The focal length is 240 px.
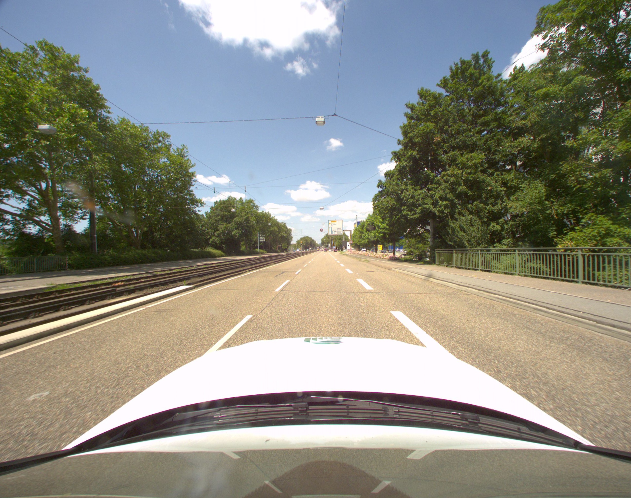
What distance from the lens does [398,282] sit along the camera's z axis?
956cm

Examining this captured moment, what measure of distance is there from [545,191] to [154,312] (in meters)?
17.3

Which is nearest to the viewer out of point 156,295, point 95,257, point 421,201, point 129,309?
point 129,309

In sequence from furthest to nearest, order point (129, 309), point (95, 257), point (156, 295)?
point (95, 257) > point (156, 295) > point (129, 309)

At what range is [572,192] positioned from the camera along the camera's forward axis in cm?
1196

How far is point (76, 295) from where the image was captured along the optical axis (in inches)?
313

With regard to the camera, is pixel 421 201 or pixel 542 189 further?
pixel 421 201

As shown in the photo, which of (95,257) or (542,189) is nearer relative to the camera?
(542,189)

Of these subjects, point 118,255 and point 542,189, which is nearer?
point 542,189

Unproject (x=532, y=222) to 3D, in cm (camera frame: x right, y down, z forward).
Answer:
(1347, -154, 1493)

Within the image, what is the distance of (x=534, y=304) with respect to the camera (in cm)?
540

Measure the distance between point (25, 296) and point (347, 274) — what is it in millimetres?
12832

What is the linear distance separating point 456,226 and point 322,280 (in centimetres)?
974

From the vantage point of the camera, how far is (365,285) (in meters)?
8.88

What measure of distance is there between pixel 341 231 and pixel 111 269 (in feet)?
141

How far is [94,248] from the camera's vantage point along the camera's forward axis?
23194mm

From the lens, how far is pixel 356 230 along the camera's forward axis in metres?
64.5

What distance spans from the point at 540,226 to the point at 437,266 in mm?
5471

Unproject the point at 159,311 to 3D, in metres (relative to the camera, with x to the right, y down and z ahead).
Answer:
(-3.79, 1.50, 5.57)

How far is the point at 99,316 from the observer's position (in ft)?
17.2

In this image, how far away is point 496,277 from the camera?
9.36 m

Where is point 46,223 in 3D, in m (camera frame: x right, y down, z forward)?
(-24.59, -2.16, 21.24)

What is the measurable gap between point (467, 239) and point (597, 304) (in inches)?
397
